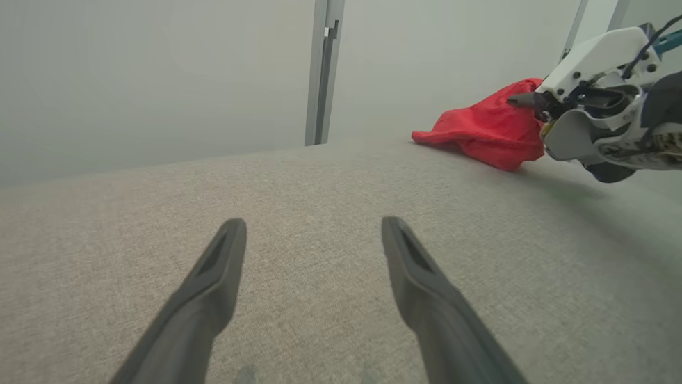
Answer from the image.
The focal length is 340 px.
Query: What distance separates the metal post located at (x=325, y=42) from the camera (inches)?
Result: around 27.0 inches
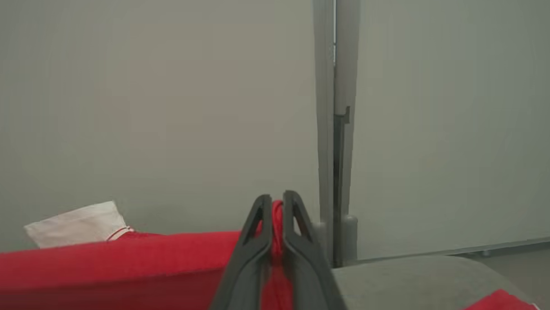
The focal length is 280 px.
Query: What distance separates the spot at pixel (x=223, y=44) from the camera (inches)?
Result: around 17.7 inches
